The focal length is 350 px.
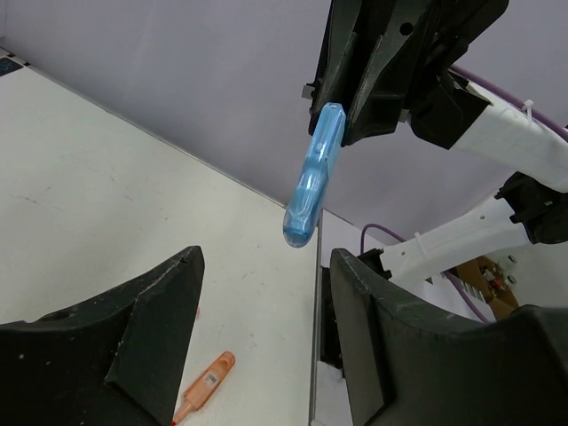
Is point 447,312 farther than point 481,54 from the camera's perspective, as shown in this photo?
No

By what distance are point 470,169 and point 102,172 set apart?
0.728m

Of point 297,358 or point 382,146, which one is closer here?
point 297,358

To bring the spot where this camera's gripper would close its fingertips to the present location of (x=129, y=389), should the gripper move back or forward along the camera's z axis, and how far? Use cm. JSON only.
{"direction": "back", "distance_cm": 7.1}

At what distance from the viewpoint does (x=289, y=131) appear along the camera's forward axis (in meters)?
0.733

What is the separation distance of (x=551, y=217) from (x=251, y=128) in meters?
0.536

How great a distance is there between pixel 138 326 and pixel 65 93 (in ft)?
2.377

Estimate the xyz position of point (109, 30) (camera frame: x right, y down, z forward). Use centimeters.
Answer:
(-31.5, -34.8, 64.6)

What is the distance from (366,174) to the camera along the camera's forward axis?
78.3cm

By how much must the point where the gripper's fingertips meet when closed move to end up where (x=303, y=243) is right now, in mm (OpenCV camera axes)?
(16, -6, -16)

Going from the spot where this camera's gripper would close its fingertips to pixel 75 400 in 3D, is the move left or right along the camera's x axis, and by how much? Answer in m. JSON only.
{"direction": "left", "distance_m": 0.031}

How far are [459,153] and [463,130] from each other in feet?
1.436

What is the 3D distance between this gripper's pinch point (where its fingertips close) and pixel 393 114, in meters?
0.147

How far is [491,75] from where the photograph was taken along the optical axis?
24.60 inches

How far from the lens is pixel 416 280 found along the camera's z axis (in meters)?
0.518

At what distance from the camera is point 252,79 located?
675 millimetres

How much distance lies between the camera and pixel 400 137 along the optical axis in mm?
718

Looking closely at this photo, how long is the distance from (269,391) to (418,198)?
1.810ft

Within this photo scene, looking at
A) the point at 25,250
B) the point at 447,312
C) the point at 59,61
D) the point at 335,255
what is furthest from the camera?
the point at 59,61

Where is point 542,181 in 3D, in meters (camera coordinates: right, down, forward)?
(0.313, -0.041, 0.406)

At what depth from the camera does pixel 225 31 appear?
62.7cm

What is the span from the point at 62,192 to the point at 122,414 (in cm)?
52.0

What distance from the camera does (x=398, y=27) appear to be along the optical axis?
199mm

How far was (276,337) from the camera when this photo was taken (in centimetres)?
54.0

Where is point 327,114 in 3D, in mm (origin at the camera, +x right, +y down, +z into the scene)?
(25, -51, 173)

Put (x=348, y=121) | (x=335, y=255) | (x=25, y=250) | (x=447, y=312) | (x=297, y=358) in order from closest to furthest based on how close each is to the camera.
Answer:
(x=447, y=312), (x=335, y=255), (x=348, y=121), (x=25, y=250), (x=297, y=358)

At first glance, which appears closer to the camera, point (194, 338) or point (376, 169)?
point (194, 338)
